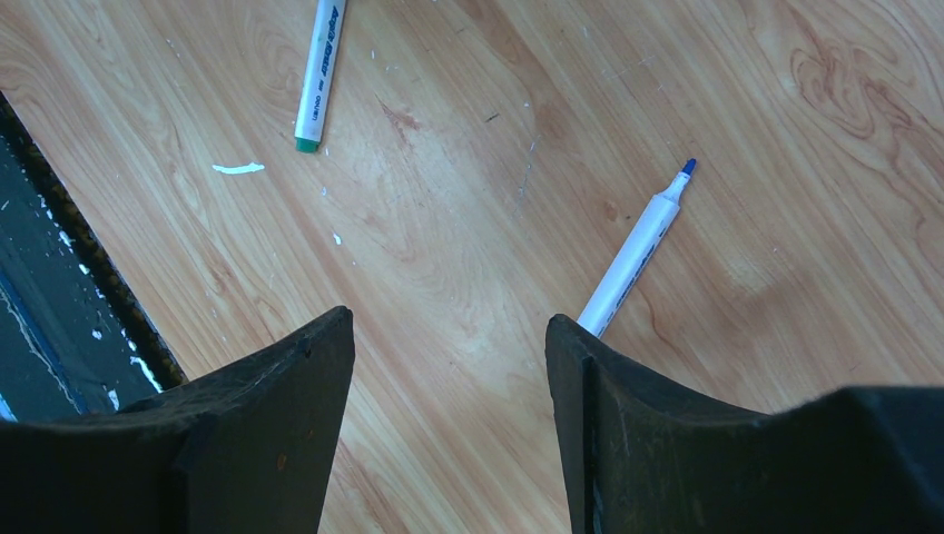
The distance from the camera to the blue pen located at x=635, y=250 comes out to 214 millimeters.
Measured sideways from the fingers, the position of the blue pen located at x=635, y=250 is 81 millimeters to the right.
